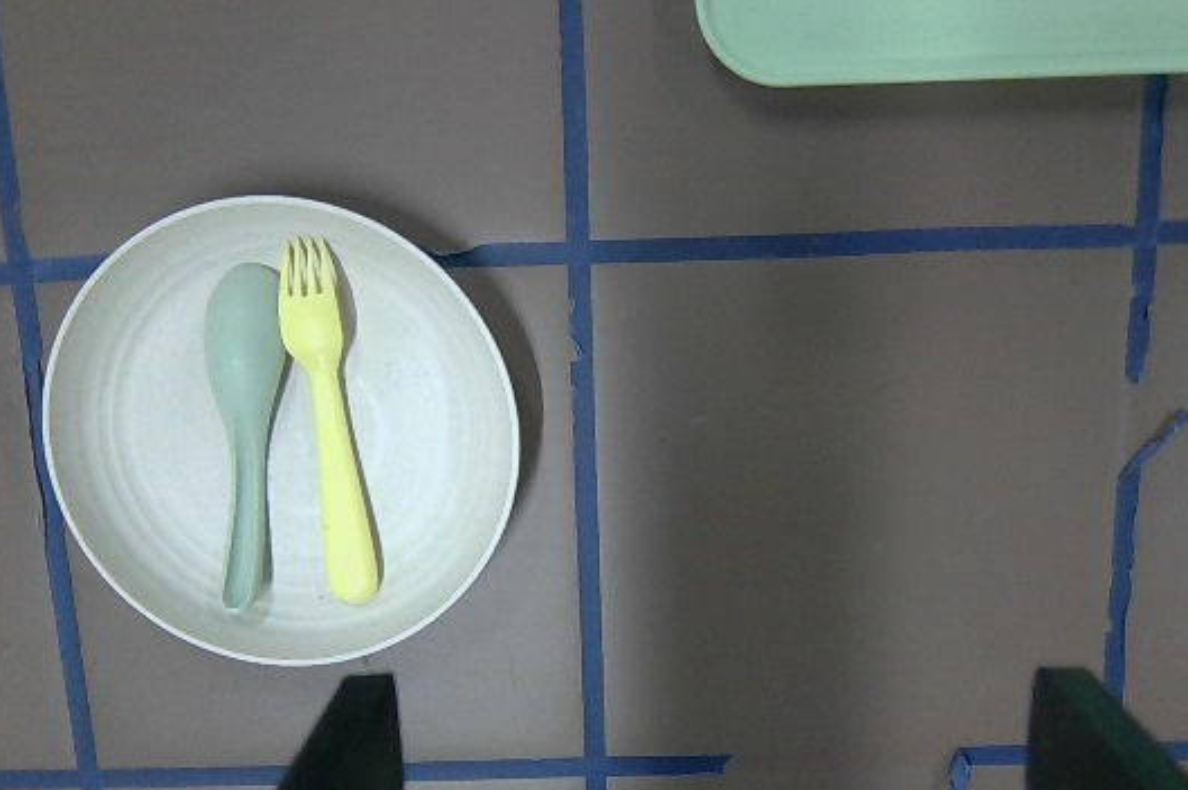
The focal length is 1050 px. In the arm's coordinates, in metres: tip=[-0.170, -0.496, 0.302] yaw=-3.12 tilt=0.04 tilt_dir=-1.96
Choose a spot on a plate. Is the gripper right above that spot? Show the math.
Plate: pixel (439, 427)
Where the gripper would land: (667, 411)
Error right in the image: about -0.100 m
Error up in the image: about -0.006 m
Image right, in the arm's axes = (cos(yaw), sin(yaw)) = (cos(-3.12), sin(-3.12)) = (-1.000, -0.022)
Image up, in the arm's axes = (-sin(yaw), cos(yaw)) = (0.022, -1.000)
Move = error right * image right + error up * image up = -0.100 * (-1.000, -0.022) + (-0.006) * (0.022, -1.000) = (0.100, 0.008) m
Goal = tip + move = (-0.170, -0.496) + (0.100, 0.008) = (-0.070, -0.488) m
Length of the move = sqrt(0.100^2 + 0.008^2) = 0.100 m
Lined up (within 0.02 m)? 0.100 >= 0.02, so no
